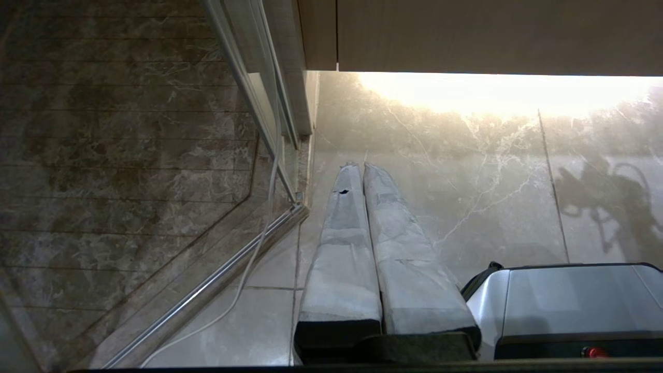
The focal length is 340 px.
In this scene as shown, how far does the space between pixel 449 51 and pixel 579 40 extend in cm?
20.6

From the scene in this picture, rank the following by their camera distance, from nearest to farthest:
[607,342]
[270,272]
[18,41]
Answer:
[607,342] < [270,272] < [18,41]

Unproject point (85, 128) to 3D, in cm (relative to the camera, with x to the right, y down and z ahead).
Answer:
(-56.1, -15.3, 79.7)

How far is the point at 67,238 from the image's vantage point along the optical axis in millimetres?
702

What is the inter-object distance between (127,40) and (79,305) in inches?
26.23

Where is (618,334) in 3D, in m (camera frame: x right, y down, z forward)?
(0.384, 0.183, 0.426)

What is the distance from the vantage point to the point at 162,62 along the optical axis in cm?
86.1

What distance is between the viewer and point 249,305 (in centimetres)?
67.0

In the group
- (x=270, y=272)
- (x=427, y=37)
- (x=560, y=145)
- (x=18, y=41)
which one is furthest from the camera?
(x=18, y=41)

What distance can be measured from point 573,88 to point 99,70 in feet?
3.984

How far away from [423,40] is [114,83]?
0.751m

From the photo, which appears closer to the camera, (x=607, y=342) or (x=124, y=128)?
(x=607, y=342)

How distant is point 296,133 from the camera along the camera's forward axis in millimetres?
734

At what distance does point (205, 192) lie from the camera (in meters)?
0.736

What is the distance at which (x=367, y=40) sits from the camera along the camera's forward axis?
1.826 feet

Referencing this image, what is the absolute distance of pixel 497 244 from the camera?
2.337 ft

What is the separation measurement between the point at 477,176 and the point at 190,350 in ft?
2.332

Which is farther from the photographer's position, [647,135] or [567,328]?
[647,135]

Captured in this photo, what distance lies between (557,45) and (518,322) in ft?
1.493

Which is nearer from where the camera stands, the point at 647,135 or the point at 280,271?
the point at 280,271

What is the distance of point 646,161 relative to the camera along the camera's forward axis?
0.769 metres

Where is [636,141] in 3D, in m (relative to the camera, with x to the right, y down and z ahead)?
(0.755, -0.125, 0.787)

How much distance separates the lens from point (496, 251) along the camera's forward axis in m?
0.707
